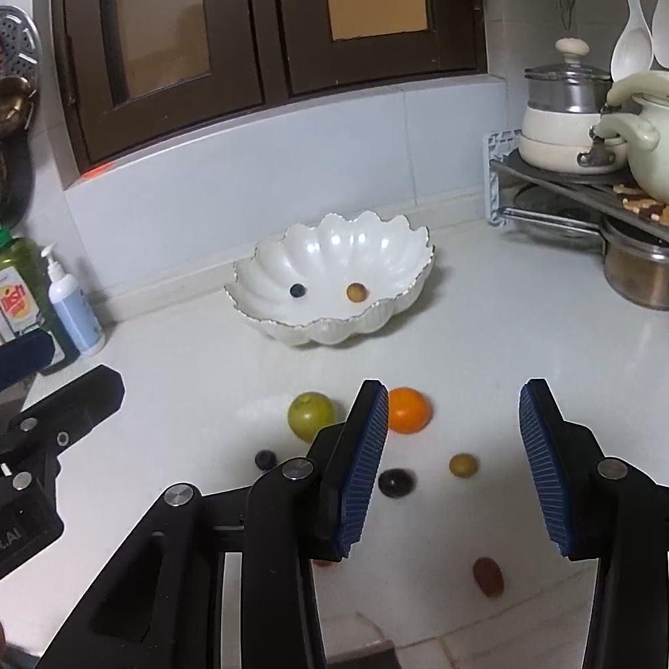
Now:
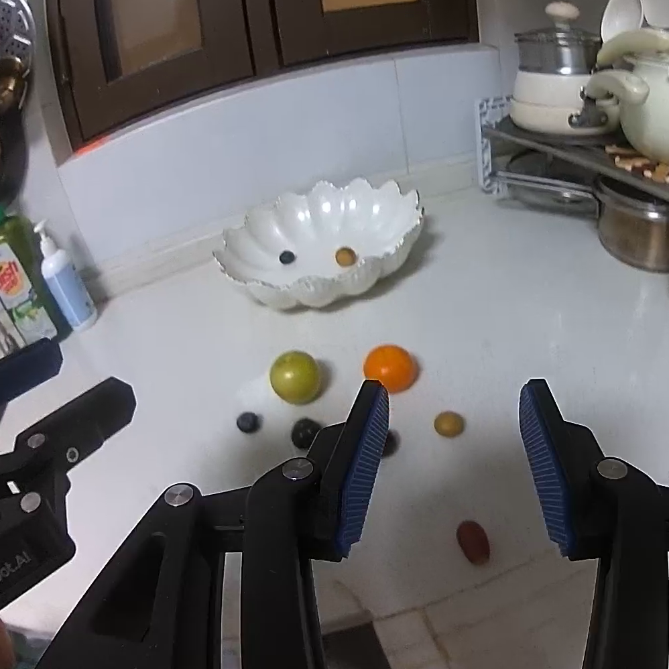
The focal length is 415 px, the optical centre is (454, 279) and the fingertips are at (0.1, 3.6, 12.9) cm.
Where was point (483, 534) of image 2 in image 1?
[498, 570]
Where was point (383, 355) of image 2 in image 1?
[398, 398]
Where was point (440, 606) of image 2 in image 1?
[458, 635]
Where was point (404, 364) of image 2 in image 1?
[418, 406]
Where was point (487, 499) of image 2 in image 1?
[500, 537]
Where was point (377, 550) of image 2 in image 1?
[396, 584]
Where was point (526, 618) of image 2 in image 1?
[538, 645]
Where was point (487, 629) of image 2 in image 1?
[501, 655]
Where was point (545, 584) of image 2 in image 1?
[555, 613]
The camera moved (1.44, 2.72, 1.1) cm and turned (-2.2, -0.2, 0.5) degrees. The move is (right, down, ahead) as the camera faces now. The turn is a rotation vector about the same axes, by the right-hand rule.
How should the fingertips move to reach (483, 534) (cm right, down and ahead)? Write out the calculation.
Match in image 1: (498, 570)
Lens distortion: too large to triangulate
Depth by eye ≈ 23.3 cm
Right of the camera ≈ 1.9 cm
Down from the camera ≈ 16.7 cm
Offset = (right, down, depth) − fingertips = (1.9, 16.7, 23.3) − (0.1, 3.6, 12.9) = (1.8, 13.1, 10.4) cm
Is that point where the fingertips would close? no
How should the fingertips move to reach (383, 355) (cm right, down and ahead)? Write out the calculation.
Match in image 1: (398, 398)
Lens distortion: too large to triangulate
Depth by eye ≈ 35.1 cm
Right of the camera ≈ -6.2 cm
Down from the camera ≈ 6.6 cm
Offset = (right, down, depth) − fingertips = (-6.2, 6.6, 35.1) − (0.1, 3.6, 12.9) = (-6.3, 3.0, 22.2) cm
Is that point where the fingertips would close? no
